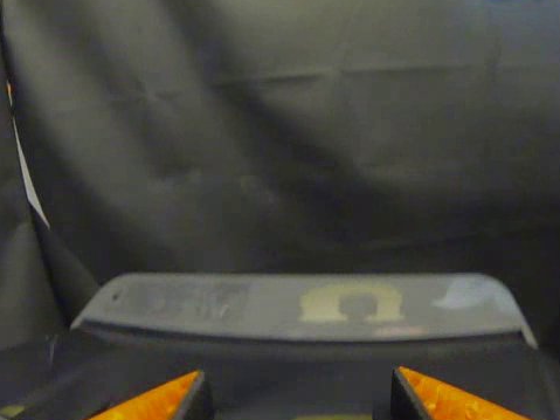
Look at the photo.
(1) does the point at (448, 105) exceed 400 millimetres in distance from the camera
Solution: Yes.
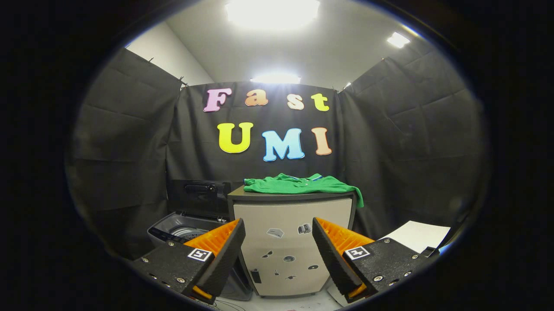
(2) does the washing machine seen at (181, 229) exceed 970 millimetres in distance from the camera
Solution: No.
